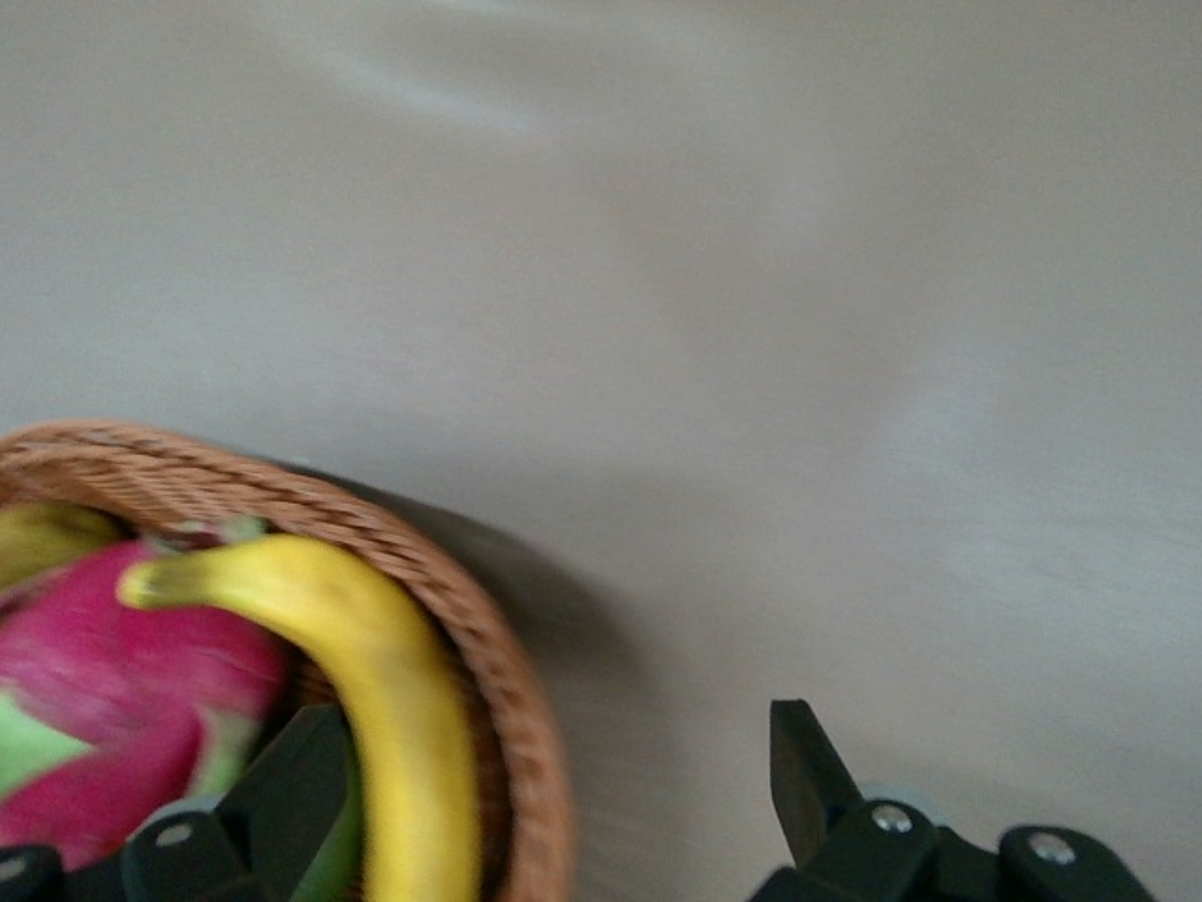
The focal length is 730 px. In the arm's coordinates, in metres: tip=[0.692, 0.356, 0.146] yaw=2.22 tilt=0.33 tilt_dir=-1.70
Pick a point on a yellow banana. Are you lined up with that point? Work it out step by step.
Yellow banana: at (44, 534)
Where the gripper would land: (659, 633)
Gap right in the image ≈ -0.253 m
Gap up in the image ≈ 0.044 m
Image right, in the arm's axes = (cos(yaw), sin(yaw)) = (cos(2.22), sin(2.22)) = (-0.605, 0.797)
Image up, in the arm's axes = (-sin(yaw), cos(yaw)) = (-0.797, -0.605)
Move = gap right × image right + gap up × image up = -0.253 × (-0.605, 0.797) + 0.044 × (-0.797, -0.605) = (0.118, -0.228) m
New position = tip + move = (0.692, 0.356) + (0.118, -0.228) = (0.810, 0.128) m
Length of the move = √(0.118² + (-0.228)²) = 0.257 m
Lined up (within 0.02 m)? 0.257 ≥ 0.02, so no
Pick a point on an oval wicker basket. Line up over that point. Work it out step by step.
Oval wicker basket: at (156, 478)
Where the gripper would land: (659, 633)
Gap right in the image ≈ -0.203 m
Gap up in the image ≈ 0.066 m
Image right, in the arm's axes = (cos(yaw), sin(yaw)) = (cos(2.22), sin(2.22)) = (-0.605, 0.797)
Image up, in the arm's axes = (-sin(yaw), cos(yaw)) = (-0.797, -0.605)
Move = gap right × image right + gap up × image up = -0.203 × (-0.605, 0.797) + 0.066 × (-0.797, -0.605) = (0.070, -0.202) m
New position = tip + move = (0.692, 0.356) + (0.070, -0.202) = (0.762, 0.154) m
Length of the move = √(0.070² + (-0.202)²) = 0.214 m
Lined up to begin with (within 0.02 m)? 0.214 ≥ 0.02, so no
